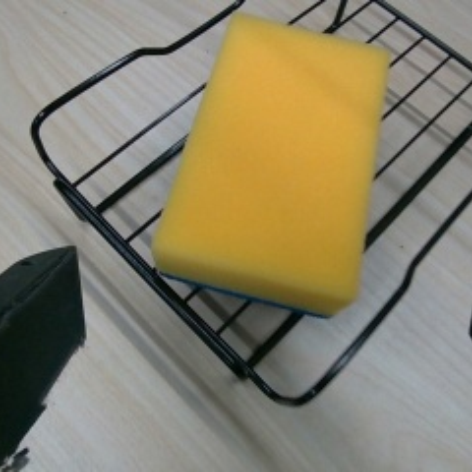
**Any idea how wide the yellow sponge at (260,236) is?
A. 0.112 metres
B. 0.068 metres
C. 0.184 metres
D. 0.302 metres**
B

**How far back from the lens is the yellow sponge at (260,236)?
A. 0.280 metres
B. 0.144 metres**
B

